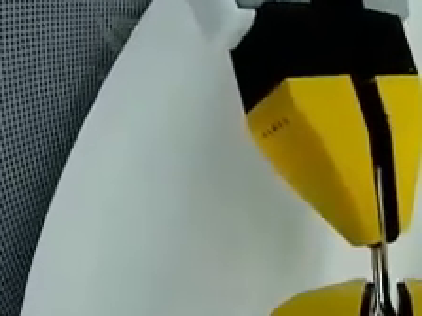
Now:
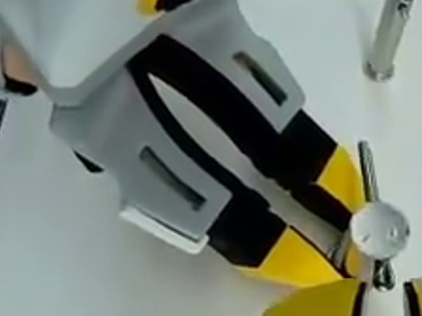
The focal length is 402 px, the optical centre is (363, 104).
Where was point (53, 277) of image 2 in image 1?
[133, 270]
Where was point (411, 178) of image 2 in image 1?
out of view
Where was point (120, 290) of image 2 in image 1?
[203, 300]
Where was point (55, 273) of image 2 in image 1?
[136, 267]
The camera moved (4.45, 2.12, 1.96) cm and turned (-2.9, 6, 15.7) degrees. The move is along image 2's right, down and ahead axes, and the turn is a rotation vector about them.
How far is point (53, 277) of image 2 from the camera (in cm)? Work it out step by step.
Same point in image 1: (133, 270)
Lens distortion: too large to triangulate
Estimated depth ≈ 13.7 cm
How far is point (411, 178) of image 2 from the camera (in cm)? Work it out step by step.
Same point in image 1: out of view, so can't triangulate
Estimated depth ≈ 20.3 cm
